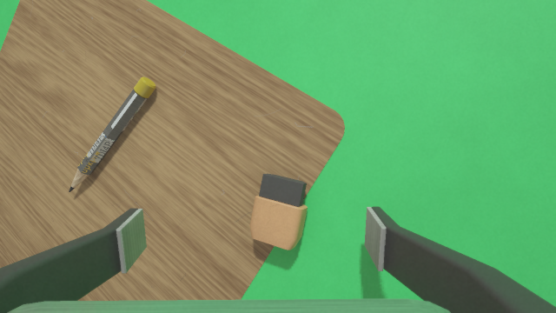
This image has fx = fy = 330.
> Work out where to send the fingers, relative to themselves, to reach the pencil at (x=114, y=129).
9.7 centimetres to the left, 3.3 centimetres up, 7.8 centimetres forward
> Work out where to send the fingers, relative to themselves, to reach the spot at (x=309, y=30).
2.8 centimetres to the right, 9.1 centimetres up, 5.1 centimetres forward
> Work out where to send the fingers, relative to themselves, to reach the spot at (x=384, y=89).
6.3 centimetres to the right, 6.0 centimetres up, 2.8 centimetres forward
